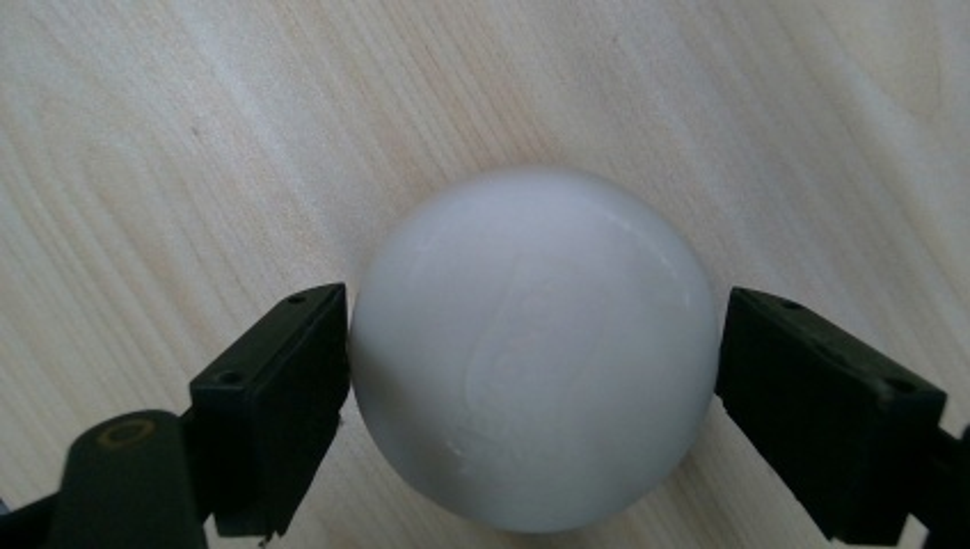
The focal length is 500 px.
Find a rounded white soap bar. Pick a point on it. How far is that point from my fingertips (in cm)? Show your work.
Where the fingertips would meet: pixel (523, 303), depth ≈ 11.2 cm
Rounded white soap bar: pixel (534, 330), depth ≈ 8.2 cm
Forward = object depth − fingertip depth = 8.2 − 11.2 = -3.0 cm
Right of the fingertips ≈ -0.1 cm
Down from the fingertips ≈ 0.3 cm
Straight-line distance = √(forward² + right² + down²) = √((-3.0)² + (-0.1)² + 0.3²) = 3.0 cm
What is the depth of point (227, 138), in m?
0.114
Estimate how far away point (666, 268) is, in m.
0.082
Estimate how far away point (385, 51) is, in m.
0.111
